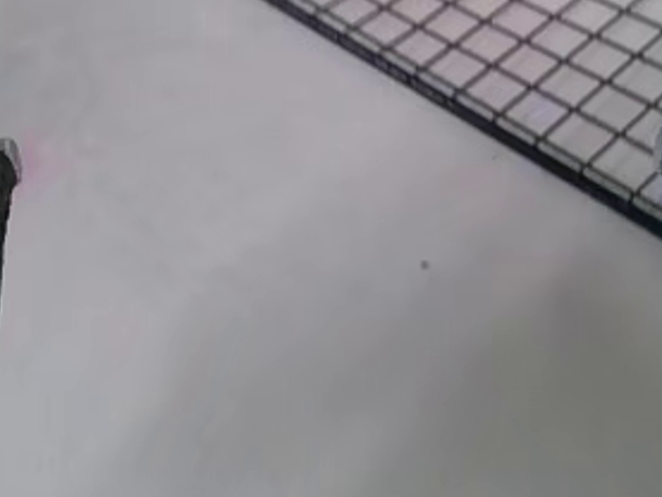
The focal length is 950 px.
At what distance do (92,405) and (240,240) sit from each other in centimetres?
4.8

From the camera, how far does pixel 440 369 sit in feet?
0.620

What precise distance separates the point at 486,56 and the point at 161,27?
0.302 feet

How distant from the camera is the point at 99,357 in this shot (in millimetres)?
201

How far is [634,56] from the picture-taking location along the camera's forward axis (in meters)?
0.230

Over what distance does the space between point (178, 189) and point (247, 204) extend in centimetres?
1.9

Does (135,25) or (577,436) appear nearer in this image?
(577,436)

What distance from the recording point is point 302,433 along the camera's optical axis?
0.608ft

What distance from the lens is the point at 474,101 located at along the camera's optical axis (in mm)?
228

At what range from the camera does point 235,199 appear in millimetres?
222

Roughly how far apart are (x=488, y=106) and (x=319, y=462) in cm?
9.5

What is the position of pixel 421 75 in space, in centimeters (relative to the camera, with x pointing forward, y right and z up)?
(23.6, 2.2, 4.4)

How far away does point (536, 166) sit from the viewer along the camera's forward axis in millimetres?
214

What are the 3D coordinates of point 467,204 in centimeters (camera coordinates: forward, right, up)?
(21.1, 3.0, 1.0)

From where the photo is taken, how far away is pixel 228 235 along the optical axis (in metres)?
0.216

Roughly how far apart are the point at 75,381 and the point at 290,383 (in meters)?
0.046

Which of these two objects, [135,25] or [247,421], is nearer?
[247,421]

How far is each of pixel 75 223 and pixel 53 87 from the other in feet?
0.168

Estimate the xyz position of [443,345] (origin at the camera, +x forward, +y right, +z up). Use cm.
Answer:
(19.2, 2.2, -1.8)

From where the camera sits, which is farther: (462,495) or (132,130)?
(132,130)

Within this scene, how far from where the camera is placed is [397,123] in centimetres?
22.9
